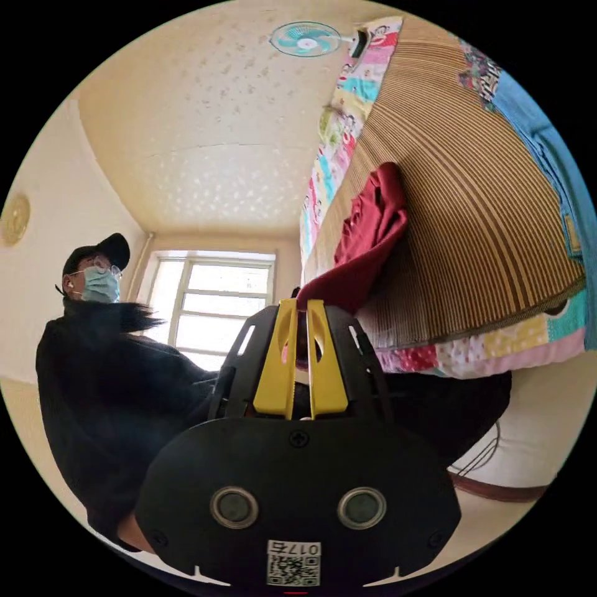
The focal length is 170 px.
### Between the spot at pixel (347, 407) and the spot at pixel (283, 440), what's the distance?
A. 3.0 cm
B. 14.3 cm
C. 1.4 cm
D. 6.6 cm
A

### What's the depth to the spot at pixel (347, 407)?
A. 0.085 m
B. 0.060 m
B

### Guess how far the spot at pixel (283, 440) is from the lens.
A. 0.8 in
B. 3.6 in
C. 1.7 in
C

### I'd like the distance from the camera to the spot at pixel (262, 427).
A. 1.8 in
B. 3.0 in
A

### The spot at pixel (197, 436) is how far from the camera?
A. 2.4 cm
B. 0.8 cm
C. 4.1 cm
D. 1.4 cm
C

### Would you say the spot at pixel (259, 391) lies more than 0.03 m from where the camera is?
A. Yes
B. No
A

